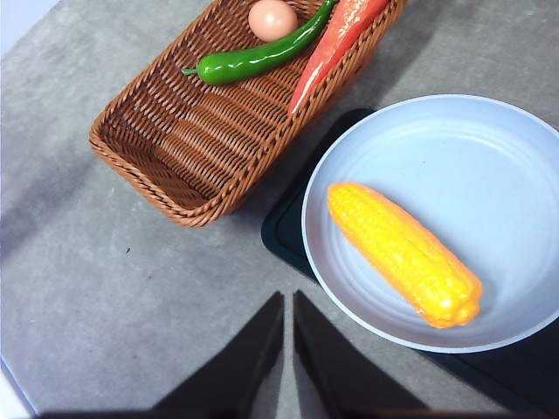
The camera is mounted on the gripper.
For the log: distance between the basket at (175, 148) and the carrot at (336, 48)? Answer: 188 mm
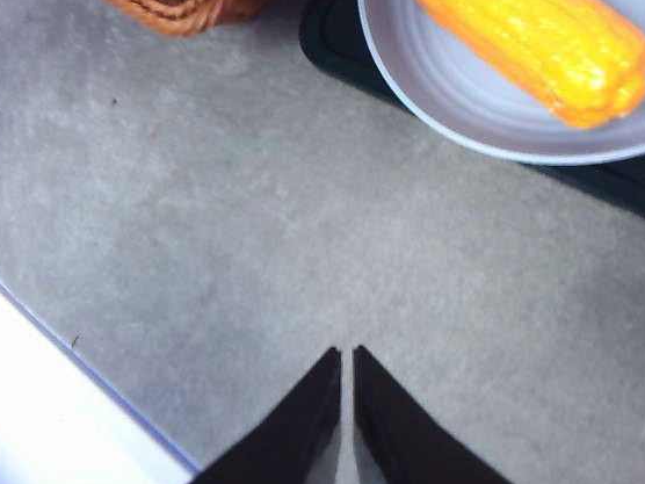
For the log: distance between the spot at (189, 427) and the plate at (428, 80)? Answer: 229 mm
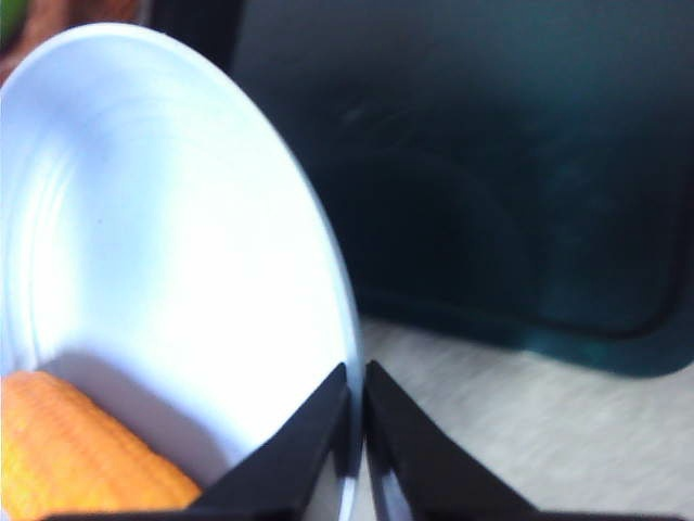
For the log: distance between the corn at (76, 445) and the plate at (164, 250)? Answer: 69 mm
